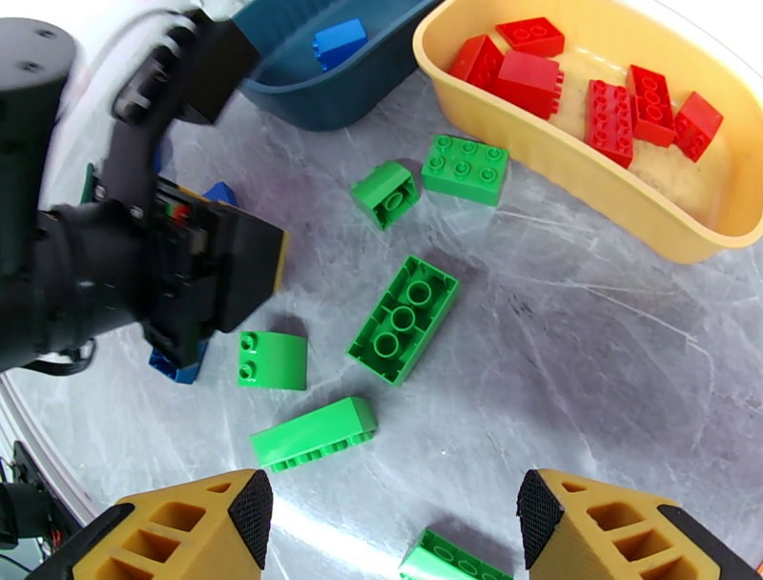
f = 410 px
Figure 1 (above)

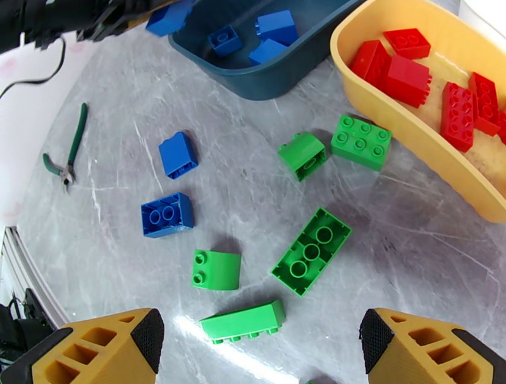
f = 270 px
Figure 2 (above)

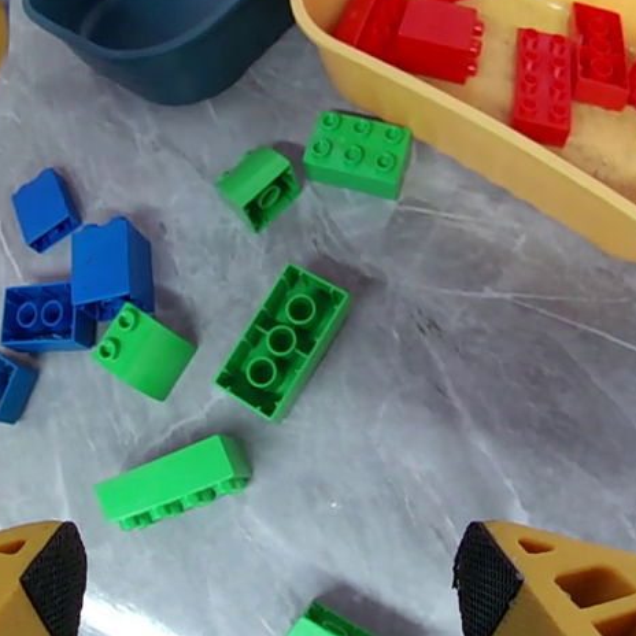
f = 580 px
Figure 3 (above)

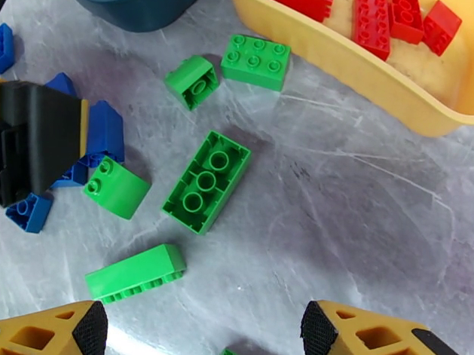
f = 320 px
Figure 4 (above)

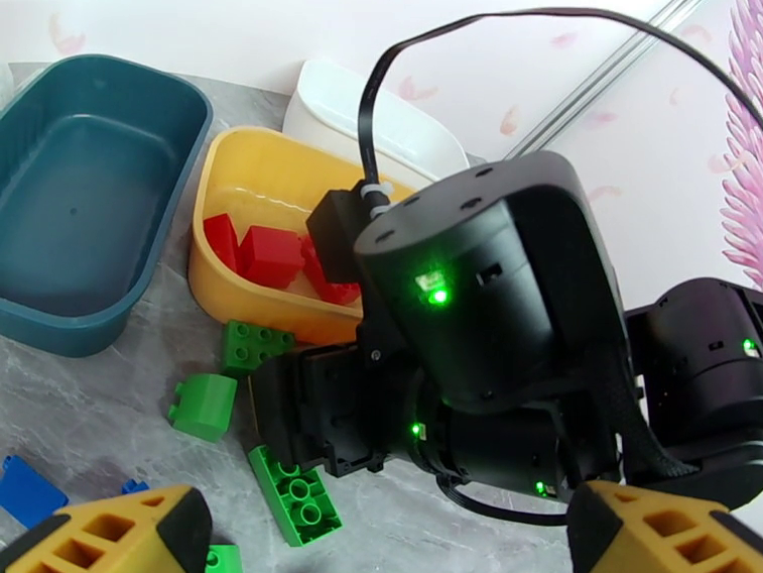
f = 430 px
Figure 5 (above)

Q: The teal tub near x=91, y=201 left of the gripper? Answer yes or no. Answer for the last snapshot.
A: Yes.
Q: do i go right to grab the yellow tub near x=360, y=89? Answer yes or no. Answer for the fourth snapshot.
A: Yes.
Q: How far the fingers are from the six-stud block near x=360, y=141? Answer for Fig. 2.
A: The six-stud block near x=360, y=141 is 0.169 m away.
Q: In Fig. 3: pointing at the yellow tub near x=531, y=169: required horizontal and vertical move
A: 0.110 m right and 0.020 m up should do it.
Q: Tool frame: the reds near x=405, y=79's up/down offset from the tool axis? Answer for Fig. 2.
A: Should be 0.086 m up.
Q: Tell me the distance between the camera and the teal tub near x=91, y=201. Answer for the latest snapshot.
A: Maybe 0.248 m.
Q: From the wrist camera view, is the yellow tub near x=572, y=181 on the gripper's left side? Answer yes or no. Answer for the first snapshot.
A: No.
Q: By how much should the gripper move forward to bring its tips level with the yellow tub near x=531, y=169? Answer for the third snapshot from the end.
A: Close to 0.161 m.
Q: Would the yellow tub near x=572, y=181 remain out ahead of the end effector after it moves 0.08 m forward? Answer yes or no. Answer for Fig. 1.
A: Yes.
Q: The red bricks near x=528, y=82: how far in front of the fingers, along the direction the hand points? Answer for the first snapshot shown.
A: 0.200 m more.
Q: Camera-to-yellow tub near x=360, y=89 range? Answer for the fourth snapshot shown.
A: I'd estimate 0.210 m.
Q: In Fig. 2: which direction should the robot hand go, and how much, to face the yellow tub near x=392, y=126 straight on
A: Slide 0.105 m right and 0.046 m up.
